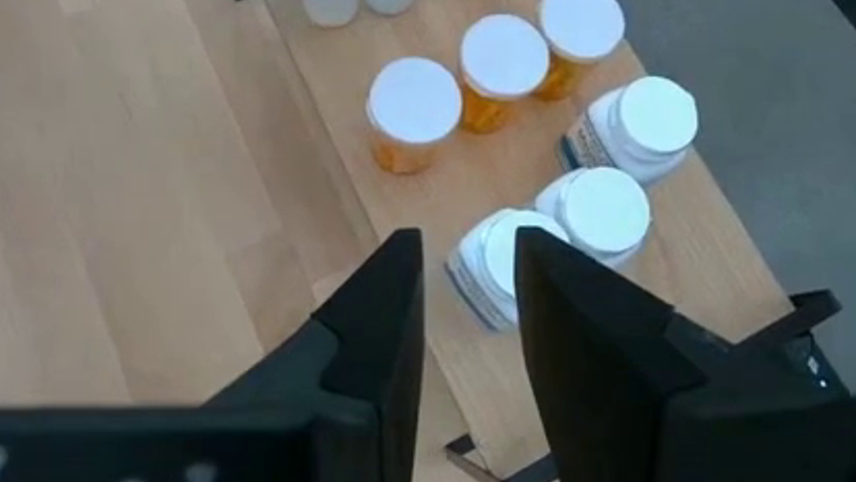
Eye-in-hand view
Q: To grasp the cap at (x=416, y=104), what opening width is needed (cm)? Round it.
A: approx. 4 centimeters
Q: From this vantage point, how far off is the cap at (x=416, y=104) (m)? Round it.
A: approx. 0.33 meters
